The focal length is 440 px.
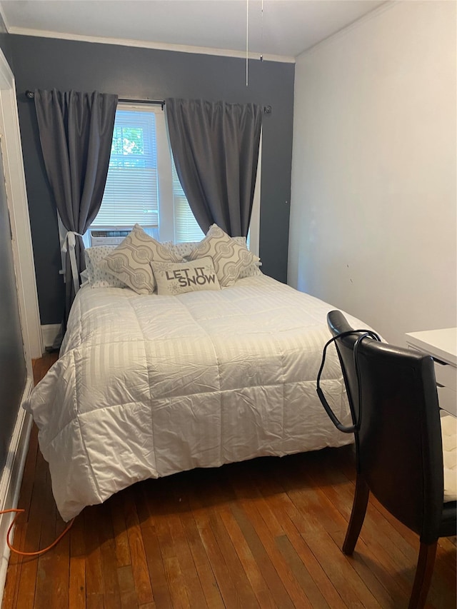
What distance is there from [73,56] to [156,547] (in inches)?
137

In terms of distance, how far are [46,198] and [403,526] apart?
3363mm

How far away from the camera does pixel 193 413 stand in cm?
190

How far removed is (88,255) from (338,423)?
2.52 m

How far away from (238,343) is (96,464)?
774 mm

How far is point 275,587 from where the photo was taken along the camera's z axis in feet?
5.05

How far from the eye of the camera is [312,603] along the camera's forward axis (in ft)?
4.85

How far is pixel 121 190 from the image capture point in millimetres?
3807

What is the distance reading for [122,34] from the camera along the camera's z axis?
3.42 meters

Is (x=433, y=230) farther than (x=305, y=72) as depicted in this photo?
No

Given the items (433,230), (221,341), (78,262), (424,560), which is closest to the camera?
(424,560)

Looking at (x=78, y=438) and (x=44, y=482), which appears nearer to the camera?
(x=78, y=438)

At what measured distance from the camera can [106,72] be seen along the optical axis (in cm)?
354

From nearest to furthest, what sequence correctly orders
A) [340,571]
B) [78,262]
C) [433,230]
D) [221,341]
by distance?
1. [340,571]
2. [221,341]
3. [433,230]
4. [78,262]

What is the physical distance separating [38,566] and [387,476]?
129 cm

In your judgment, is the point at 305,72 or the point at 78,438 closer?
the point at 78,438

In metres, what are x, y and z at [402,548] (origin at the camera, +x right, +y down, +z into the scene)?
(0.66, 0.93, 1.69)

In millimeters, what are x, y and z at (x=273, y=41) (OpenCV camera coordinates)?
(366, -2119, 3576)

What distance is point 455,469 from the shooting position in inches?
54.1

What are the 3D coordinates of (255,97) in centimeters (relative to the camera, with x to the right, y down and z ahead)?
(24, -185, 396)

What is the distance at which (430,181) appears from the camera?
2.61m

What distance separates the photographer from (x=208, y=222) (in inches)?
157

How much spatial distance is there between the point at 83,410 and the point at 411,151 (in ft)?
7.88
